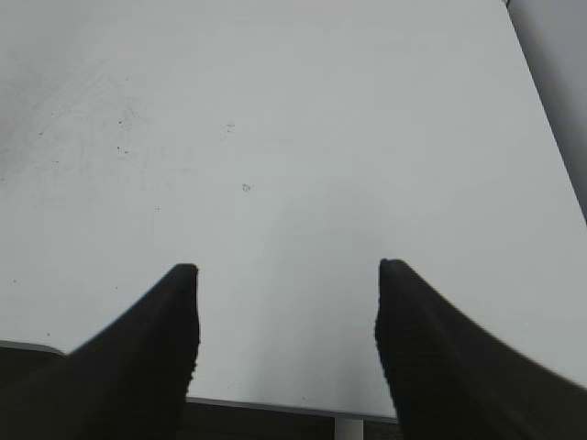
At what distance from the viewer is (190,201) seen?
0.40 metres

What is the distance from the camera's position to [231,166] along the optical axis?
42.8 cm

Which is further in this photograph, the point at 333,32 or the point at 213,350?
the point at 333,32

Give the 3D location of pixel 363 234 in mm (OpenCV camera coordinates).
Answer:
(59, 27, 392)

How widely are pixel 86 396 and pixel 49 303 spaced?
316 mm

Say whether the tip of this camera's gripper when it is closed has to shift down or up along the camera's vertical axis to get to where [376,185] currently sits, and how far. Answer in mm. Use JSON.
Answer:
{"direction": "up", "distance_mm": 42}

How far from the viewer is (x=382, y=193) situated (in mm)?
419

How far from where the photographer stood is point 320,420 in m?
0.33

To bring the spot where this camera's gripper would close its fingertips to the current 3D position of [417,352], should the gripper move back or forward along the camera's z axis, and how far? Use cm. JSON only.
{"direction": "back", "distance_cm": 3.2}

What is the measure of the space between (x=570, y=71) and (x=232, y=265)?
44.1 centimetres

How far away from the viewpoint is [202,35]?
0.55m

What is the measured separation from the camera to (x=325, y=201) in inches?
16.17

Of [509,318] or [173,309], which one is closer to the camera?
[173,309]

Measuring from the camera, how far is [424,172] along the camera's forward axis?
43.8 centimetres

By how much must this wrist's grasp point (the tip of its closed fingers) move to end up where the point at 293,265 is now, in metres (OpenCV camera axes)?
(0.000, 0.026, 0.248)

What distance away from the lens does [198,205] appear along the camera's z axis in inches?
15.69

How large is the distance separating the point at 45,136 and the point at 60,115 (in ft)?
0.10

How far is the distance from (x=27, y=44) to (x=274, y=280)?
0.41 meters

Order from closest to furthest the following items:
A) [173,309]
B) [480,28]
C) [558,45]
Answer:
[173,309] < [558,45] < [480,28]

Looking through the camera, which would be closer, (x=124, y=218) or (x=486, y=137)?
(x=124, y=218)

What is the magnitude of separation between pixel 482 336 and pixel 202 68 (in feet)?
1.59

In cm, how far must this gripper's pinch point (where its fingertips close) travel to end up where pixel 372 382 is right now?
22.9

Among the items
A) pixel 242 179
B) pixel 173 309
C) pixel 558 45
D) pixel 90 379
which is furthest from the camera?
pixel 558 45

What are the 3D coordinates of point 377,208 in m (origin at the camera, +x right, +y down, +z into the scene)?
(0.074, 0.005, 0.409)

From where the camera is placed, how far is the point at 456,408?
70mm

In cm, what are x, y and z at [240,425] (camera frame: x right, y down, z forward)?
(-3.7, 15.1, 30.7)

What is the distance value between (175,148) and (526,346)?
0.34 meters
